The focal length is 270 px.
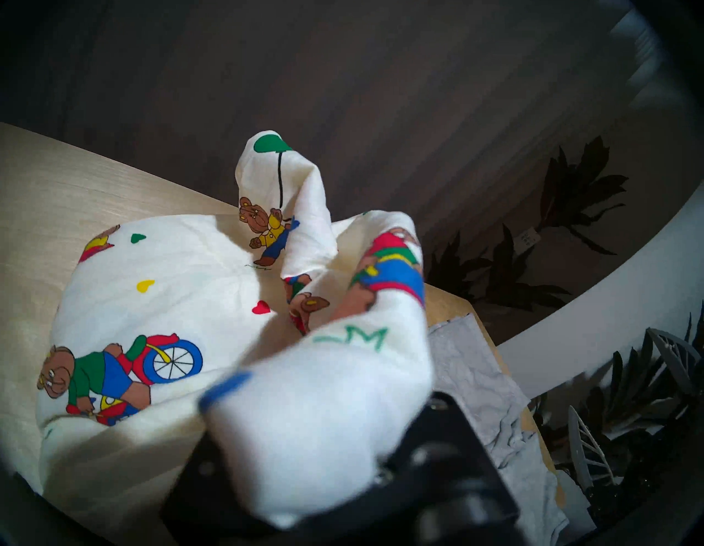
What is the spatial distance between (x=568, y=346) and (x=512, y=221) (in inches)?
25.94

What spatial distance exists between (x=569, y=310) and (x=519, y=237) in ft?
1.617

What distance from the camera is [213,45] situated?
0.514 m

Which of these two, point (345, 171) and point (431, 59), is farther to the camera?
point (345, 171)

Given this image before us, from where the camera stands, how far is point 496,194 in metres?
1.245

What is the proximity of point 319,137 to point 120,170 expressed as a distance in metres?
0.634

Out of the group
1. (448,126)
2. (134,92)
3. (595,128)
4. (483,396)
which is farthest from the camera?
(595,128)

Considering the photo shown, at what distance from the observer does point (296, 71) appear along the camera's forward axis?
61.6 centimetres

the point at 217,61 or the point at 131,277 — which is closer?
the point at 131,277

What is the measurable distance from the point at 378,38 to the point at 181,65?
1.585 feet

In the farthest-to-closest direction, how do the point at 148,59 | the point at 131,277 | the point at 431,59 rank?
the point at 431,59 → the point at 148,59 → the point at 131,277

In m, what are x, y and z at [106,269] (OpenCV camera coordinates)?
(-0.172, -0.001, 0.167)

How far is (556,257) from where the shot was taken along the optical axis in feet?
3.693

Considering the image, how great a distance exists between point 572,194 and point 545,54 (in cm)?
59.4

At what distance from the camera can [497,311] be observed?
4.161 ft

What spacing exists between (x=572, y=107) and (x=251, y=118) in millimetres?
1290

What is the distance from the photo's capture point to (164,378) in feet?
0.476

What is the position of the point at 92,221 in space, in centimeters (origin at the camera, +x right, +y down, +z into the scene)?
(-20.8, -4.1, 18.5)

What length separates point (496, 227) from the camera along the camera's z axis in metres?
1.238

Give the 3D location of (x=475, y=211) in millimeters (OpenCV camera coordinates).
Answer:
(646, -301, 1298)

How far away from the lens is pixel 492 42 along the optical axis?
655 millimetres

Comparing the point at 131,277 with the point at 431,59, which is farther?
the point at 431,59

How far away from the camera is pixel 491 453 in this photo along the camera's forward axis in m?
0.330
